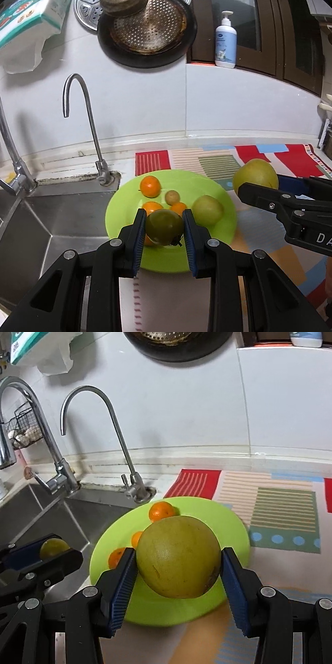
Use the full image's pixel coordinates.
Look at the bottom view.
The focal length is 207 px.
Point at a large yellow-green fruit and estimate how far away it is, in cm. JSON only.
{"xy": [178, 556], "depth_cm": 9.7}
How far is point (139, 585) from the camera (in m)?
0.242
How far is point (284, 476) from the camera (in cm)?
35.1
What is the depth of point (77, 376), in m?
0.428
